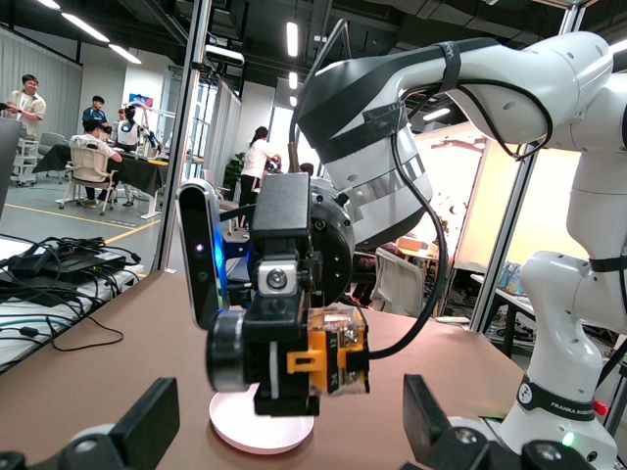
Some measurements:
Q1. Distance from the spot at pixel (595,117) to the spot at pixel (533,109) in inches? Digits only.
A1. 4.5

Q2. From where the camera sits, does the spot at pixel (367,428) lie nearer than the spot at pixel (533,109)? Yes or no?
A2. no

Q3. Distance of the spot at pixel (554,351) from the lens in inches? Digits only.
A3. 27.9

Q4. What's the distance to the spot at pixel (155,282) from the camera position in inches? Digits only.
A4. 49.2

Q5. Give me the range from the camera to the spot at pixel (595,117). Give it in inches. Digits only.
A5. 18.8

